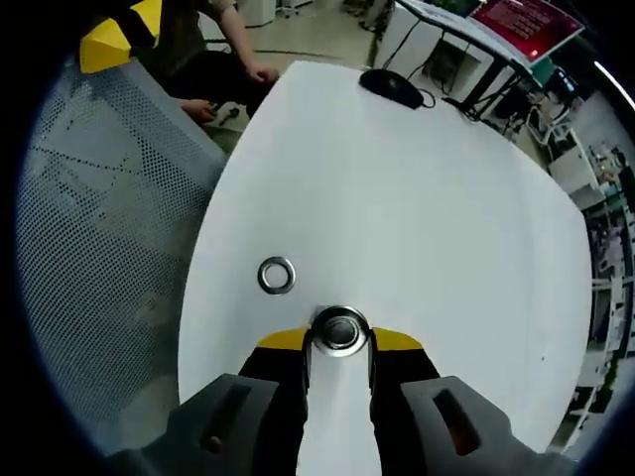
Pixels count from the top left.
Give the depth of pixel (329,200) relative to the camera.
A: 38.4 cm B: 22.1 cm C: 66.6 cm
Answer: B
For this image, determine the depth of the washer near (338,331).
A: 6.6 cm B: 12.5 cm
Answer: B
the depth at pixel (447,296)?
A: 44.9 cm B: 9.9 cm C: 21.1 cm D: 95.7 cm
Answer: C
